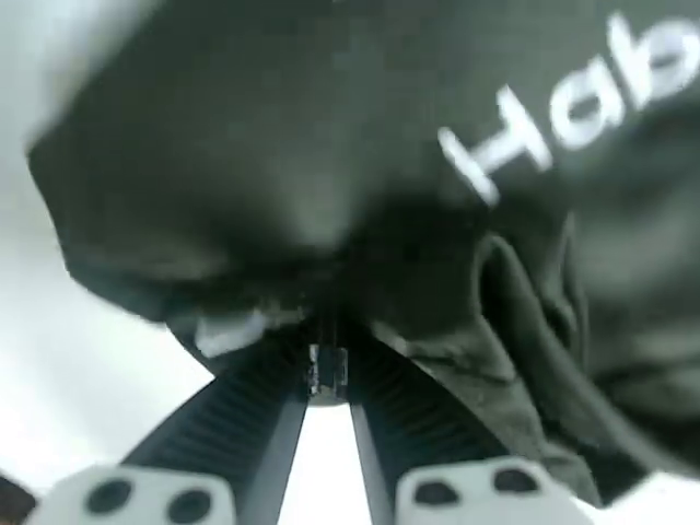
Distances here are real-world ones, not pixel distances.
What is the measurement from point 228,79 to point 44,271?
9.6 centimetres

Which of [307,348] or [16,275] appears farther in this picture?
[16,275]

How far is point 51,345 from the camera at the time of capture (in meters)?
0.181

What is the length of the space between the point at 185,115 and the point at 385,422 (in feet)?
0.281

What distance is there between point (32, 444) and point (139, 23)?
18.8 centimetres

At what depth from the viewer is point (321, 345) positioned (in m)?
0.122

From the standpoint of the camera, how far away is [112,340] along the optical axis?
0.177 m

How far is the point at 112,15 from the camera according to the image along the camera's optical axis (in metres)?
0.117

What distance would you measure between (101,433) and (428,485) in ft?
0.578

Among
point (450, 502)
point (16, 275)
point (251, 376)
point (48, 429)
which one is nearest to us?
point (450, 502)

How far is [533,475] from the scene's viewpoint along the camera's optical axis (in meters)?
0.078

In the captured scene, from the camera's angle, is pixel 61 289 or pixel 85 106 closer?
pixel 85 106

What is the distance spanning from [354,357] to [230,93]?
6.9cm

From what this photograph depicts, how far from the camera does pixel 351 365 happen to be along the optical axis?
117 mm

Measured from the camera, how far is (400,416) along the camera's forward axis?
0.097 metres

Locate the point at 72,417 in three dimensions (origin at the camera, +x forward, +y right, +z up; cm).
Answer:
(20.2, -11.0, -6.5)

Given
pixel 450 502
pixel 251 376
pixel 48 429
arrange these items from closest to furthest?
1. pixel 450 502
2. pixel 251 376
3. pixel 48 429

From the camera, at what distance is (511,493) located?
76mm

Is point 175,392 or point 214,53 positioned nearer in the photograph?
point 214,53

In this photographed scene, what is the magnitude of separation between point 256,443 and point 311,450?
0.122 m

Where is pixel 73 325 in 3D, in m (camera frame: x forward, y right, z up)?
(0.175, -0.094, -0.024)

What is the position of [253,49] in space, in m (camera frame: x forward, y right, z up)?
(0.112, -0.020, 0.046)

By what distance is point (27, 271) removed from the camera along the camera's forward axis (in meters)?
0.163
